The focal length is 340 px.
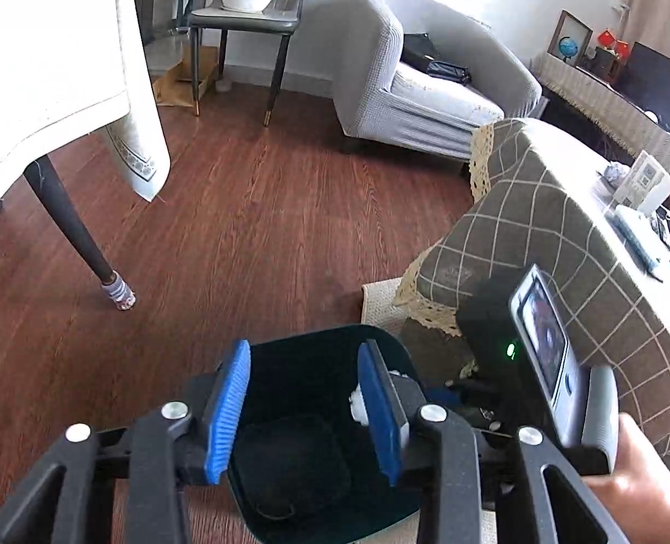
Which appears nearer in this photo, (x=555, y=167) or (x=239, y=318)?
(x=555, y=167)

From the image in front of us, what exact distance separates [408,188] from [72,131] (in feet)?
3.488

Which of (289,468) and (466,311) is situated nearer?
(466,311)

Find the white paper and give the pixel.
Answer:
[358,399]

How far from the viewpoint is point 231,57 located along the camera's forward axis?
1.377 meters

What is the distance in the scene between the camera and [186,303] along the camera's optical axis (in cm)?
65.5

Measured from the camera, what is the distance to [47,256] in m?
0.608

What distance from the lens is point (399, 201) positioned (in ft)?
3.548

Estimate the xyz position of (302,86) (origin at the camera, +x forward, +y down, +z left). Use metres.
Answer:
(1.507, -0.930, 0.145)

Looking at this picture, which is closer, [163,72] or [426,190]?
[426,190]

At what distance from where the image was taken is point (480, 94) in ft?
3.597

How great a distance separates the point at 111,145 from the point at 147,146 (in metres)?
0.055

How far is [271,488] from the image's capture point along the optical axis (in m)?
0.456

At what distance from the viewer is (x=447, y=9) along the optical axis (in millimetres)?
1149

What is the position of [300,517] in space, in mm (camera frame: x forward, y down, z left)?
(435, 393, 46)

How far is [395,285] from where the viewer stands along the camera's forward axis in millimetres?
775

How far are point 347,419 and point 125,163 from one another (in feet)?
1.654

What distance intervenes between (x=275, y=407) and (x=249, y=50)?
1592mm
